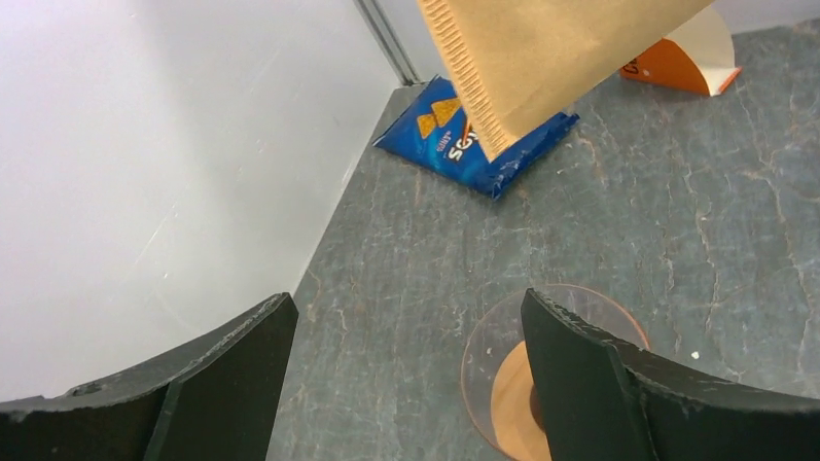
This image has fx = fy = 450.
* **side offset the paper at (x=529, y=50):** 0.035 metres right
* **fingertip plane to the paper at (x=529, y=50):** 0.044 metres
